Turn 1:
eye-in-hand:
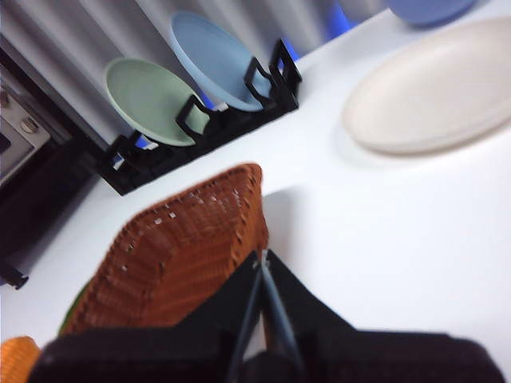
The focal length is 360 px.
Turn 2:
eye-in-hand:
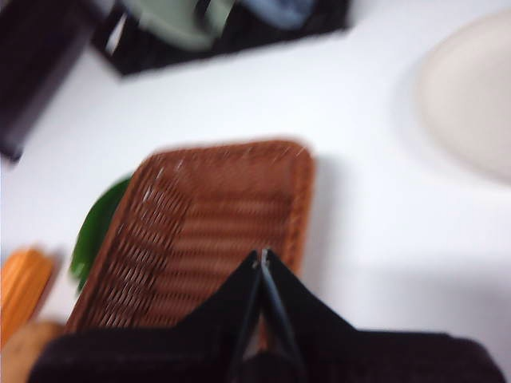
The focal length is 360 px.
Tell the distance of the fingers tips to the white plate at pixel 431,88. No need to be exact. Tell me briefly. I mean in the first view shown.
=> 353 mm in a straight line.
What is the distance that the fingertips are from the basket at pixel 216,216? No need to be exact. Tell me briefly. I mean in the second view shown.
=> I estimate 244 mm.
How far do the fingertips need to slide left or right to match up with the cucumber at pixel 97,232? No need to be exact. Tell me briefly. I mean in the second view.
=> About 169 mm to the left.
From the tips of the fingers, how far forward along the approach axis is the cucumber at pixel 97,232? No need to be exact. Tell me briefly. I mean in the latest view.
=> About 217 mm along the axis.
